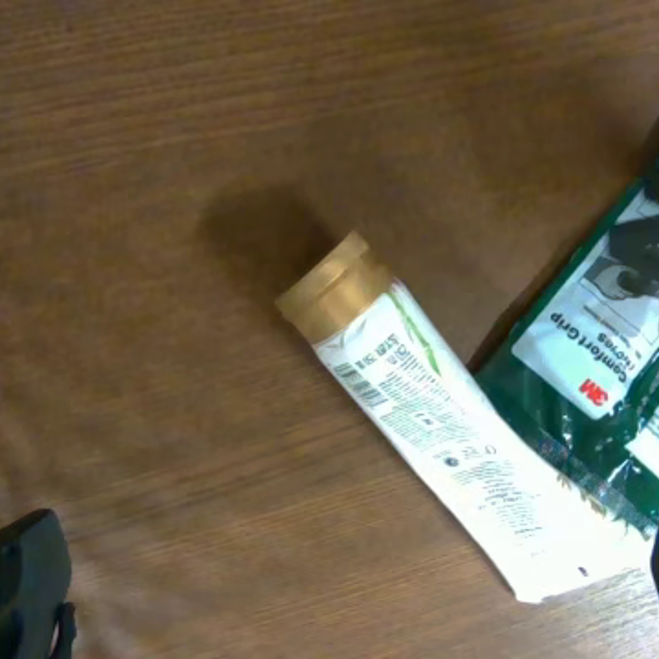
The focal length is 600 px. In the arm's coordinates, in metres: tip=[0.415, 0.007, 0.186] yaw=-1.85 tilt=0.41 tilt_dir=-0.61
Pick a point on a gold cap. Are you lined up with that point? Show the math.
Gold cap: at (348, 280)
Spot straight below the gripper: (306, 371)
Offset right in the picture ≈ 0.015 m
Offset up in the picture ≈ 0.044 m
Picture right, in the arm's axes = (cos(yaw), sin(yaw)) = (cos(-1.85), sin(-1.85)) = (-0.276, -0.961)
Picture up, in the arm's axes = (-sin(yaw), cos(yaw)) = (0.961, -0.276)
Move = offset right × picture right + offset up × picture up = 0.015 × (-0.276, -0.961) + 0.044 × (0.961, -0.276) = (0.038, -0.027) m
Goal = tip + move = (0.415, 0.007) + (0.038, -0.027) = (0.453, -0.020) m
Distance to move = √(0.038² + (-0.027)²) = 0.047 m
Lined up (within 0.02 m)? 0.047 ≥ 0.02, so no
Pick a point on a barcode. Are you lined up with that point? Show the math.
Barcode: at (356, 383)
Spot straight below the gripper: (306, 371)
Offset right in the picture ≈ 0.020 m
Offset up in the picture ≈ 0.000 m
Picture right, in the arm's axes = (cos(yaw), sin(yaw)) = (cos(-1.85), sin(-1.85)) = (-0.276, -0.961)
Picture up, in the arm's axes = (-sin(yaw), cos(yaw)) = (0.961, -0.276)
Move = offset right × picture right + offset up × picture up = 0.020 × (-0.276, -0.961) + 0.000 × (0.961, -0.276) = (-0.006, -0.019) m
Goal = tip + move = (0.415, 0.007) + (-0.006, -0.019) = (0.409, -0.012) m
Distance to move = √((-0.006)² + (-0.019)²) = 0.01992 m
Lined up (within 0.02 m)? 0.01992 < 0.02, so yes
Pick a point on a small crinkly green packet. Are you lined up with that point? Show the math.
Small crinkly green packet: at (625, 381)
Spot straight below the gripper: (306, 371)
Offset right in the picture ≈ 0.163 m
Offset up in the picture ≈ -0.005 m
Picture right, in the arm's axes = (cos(yaw), sin(yaw)) = (cos(-1.85), sin(-1.85)) = (-0.276, -0.961)
Picture up, in the arm's axes = (-sin(yaw), cos(yaw)) = (0.961, -0.276)
Move = offset right × picture right + offset up × picture up = 0.163 × (-0.276, -0.961) + (-0.005) × (0.961, -0.276) = (-0.050, -0.155) m
Goal = tip + move = (0.415, 0.007) + (-0.050, -0.155) = (0.365, -0.148) m
Distance to move = √((-0.050)² + (-0.155)²) = 0.163 m
Lined up (within 0.02 m)? 0.163 ≥ 0.02, so no
